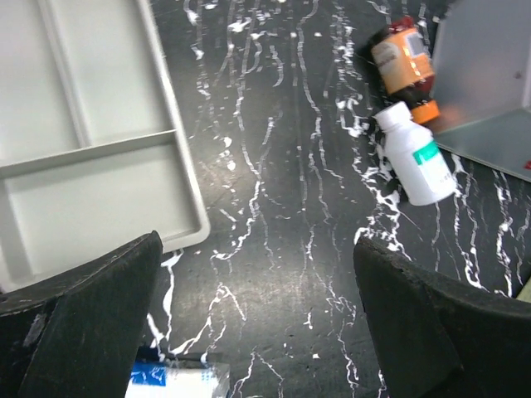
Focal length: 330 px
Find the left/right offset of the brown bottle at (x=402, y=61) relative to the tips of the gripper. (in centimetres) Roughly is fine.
About 14 centimetres right, I think.
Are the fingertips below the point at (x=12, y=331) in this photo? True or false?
False.
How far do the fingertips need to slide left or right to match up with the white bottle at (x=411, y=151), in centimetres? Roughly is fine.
Close to 14 centimetres right.
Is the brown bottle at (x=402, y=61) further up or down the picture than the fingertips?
The brown bottle at (x=402, y=61) is further up in the picture.
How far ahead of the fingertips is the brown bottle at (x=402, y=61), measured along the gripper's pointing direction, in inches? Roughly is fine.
Roughly 9 inches.
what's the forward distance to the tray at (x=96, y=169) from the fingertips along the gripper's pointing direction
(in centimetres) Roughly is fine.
Still 11 centimetres.
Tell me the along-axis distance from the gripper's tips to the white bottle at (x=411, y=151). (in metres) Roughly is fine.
Around 0.15 metres to go.
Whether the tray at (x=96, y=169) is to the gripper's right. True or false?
false
